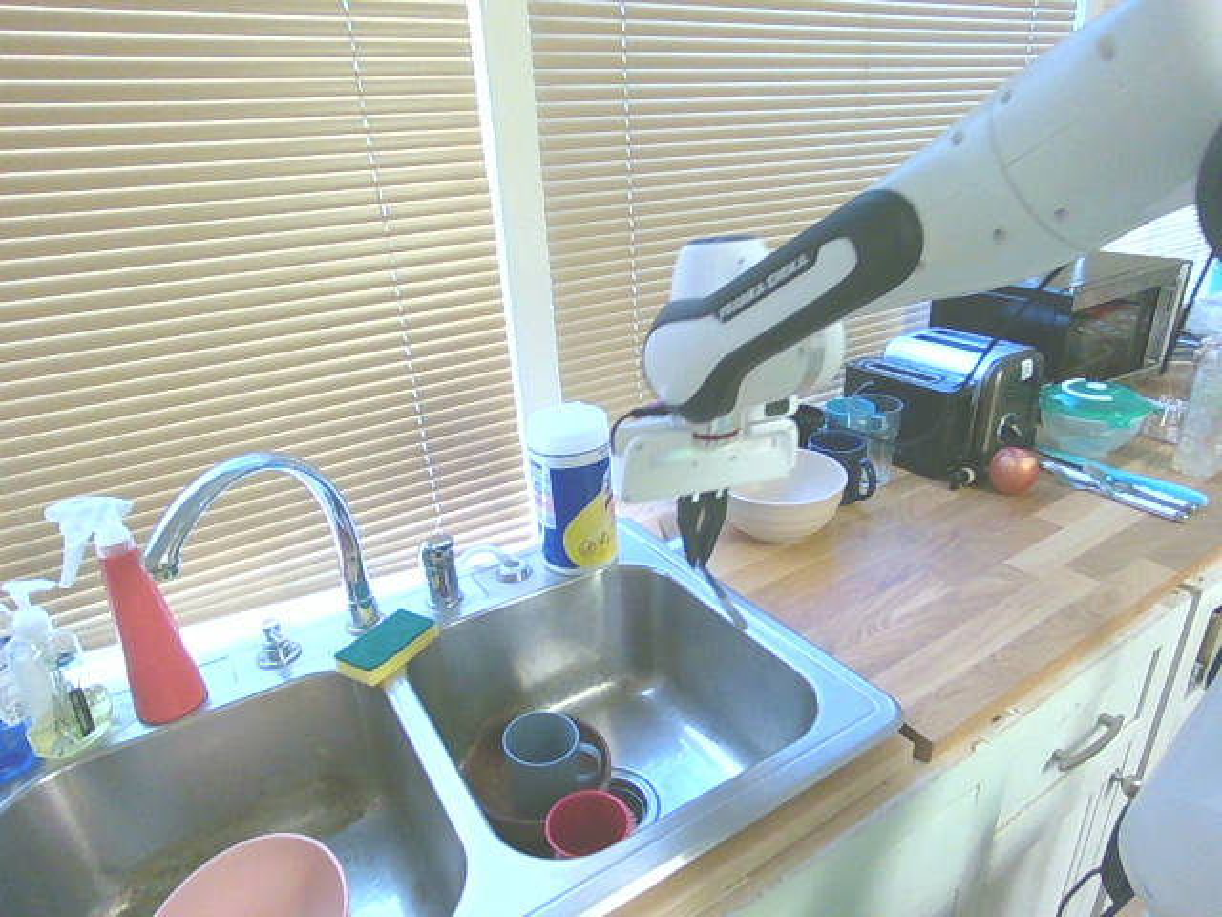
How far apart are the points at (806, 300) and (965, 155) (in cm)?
11.8
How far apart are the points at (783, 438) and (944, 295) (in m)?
0.318
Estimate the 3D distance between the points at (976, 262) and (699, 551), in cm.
44.9
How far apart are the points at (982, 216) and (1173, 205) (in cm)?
8.7
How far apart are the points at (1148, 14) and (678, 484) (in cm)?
50.6
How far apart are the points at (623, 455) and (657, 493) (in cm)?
6.0
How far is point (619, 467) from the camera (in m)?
0.733
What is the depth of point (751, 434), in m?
0.751
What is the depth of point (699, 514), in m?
0.793
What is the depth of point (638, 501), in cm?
75.2
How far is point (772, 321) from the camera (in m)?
0.508
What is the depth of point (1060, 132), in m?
0.376
